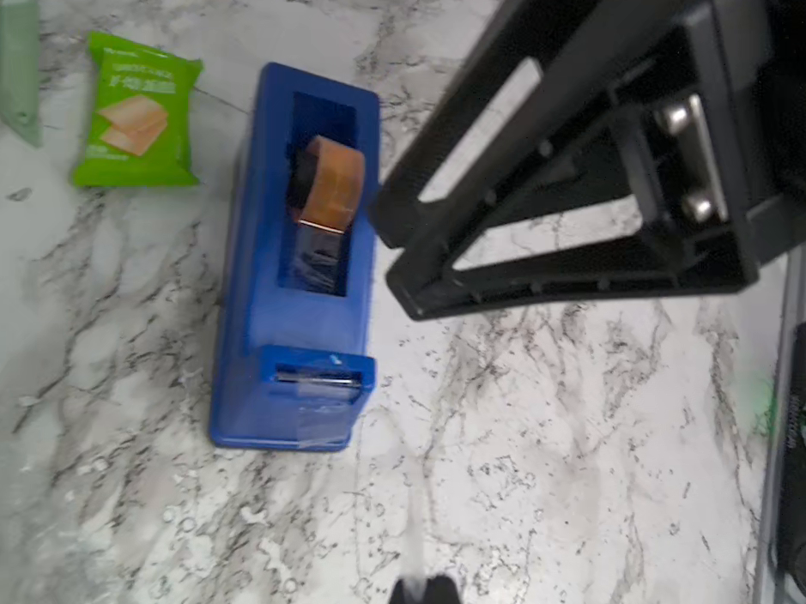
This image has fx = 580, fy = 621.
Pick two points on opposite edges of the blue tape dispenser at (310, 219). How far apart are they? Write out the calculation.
Physical size ~ 15.2 cm
Opposite edges: (286, 449), (326, 80)
Size in the image = sqrt((326 - 286)**2 + (449 - 80)**2) = 371 px
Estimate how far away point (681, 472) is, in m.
0.343
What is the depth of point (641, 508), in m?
0.319
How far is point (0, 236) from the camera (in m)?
0.237
